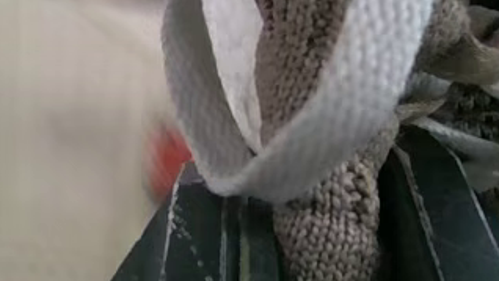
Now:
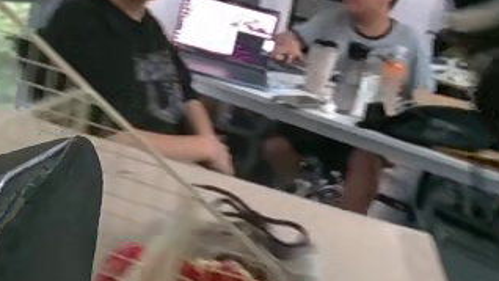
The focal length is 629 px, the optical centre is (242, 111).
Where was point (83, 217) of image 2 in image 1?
on the gripper
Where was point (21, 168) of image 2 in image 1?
on the gripper
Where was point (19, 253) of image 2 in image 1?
on the gripper
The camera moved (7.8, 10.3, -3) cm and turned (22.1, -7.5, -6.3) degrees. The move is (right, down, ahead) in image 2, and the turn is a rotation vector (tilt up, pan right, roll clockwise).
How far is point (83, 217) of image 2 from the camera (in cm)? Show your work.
Match in image 1: it moves with the camera, so can't triangulate
Depth by eye ≈ 9.4 cm
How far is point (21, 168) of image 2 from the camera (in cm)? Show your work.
Match in image 1: it moves with the camera, so can't triangulate
Depth by eye ≈ 7.7 cm
